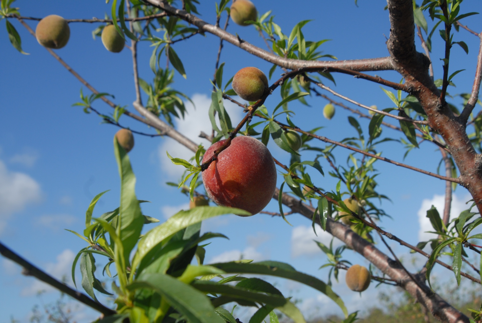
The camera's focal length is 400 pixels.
farther from camera: the green leaf at [283, 274] than the ripe red peach at [241, 174]? No
Work out how far the spot at pixel [416, 84] is from the camera's viewpoint. Use a full sentence. The range from the camera to the spot at pixel [416, 84] is 409 millimetres.
Need depth of the spot at pixel [163, 263] from the camera. Use a full sentence. The photo places the spot at pixel [163, 263] at a depth of 241 millimetres.
